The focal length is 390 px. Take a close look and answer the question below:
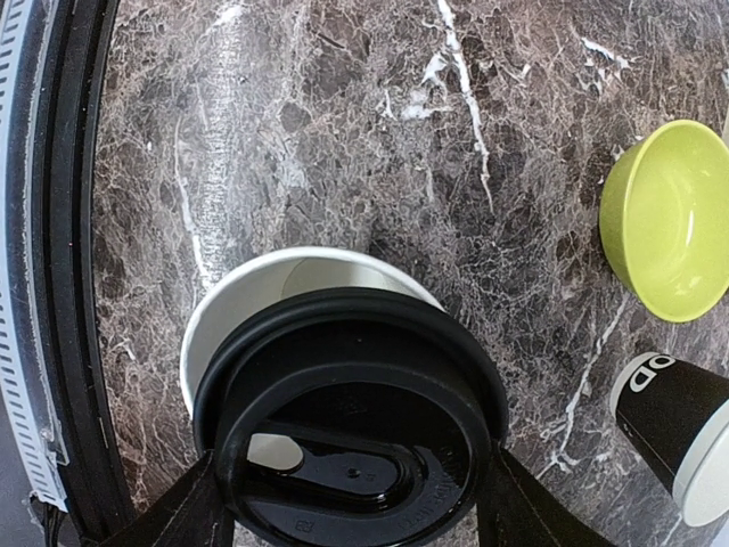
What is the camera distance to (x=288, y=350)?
8.5 centimetres

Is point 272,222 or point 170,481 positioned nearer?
point 272,222

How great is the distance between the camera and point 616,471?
0.811ft

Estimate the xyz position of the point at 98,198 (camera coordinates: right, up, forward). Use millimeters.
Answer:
(-160, 47, 205)

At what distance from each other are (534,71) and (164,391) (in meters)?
0.306

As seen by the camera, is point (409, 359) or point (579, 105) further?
point (579, 105)

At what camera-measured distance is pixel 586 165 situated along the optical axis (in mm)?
202

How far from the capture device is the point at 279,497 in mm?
87

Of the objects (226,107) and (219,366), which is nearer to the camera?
(219,366)

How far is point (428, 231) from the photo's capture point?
0.689ft

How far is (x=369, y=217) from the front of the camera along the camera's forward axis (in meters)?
0.209

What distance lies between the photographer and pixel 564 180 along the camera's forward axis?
0.204 m

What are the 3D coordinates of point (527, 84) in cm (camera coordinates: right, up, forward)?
(10.1, 11.0, 19.3)

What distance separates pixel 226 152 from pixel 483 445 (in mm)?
189

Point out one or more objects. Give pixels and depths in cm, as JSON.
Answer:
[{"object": "black plastic lid", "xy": [353, 433], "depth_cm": 8.3}]

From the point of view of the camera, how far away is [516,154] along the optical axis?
7.92 inches

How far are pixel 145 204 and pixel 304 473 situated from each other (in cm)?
18.5

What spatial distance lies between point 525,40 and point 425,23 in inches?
2.42
